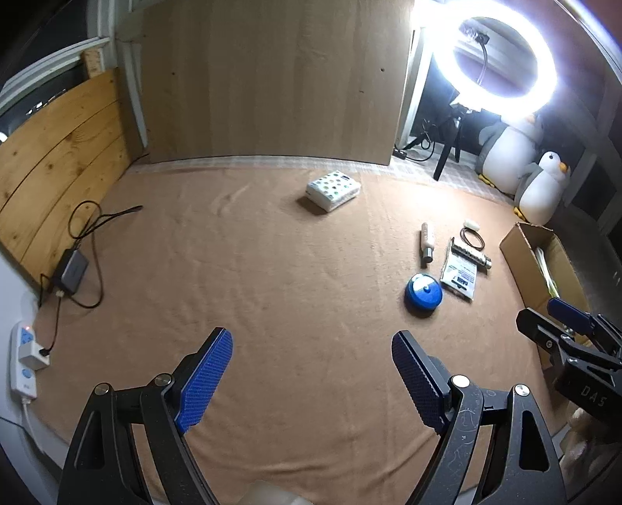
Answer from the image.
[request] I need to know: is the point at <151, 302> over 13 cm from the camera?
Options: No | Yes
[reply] Yes
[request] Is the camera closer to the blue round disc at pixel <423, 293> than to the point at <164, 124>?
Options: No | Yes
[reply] Yes
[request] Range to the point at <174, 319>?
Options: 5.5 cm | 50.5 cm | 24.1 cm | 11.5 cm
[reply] 24.1 cm
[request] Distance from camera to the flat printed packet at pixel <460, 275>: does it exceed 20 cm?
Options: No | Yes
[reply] Yes
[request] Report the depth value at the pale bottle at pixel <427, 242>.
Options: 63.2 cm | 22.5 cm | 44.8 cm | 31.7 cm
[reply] 31.7 cm
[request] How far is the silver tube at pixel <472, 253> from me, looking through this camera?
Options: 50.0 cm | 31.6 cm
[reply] 31.6 cm
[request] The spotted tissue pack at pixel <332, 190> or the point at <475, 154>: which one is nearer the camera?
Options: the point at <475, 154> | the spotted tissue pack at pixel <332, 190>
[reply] the spotted tissue pack at pixel <332, 190>
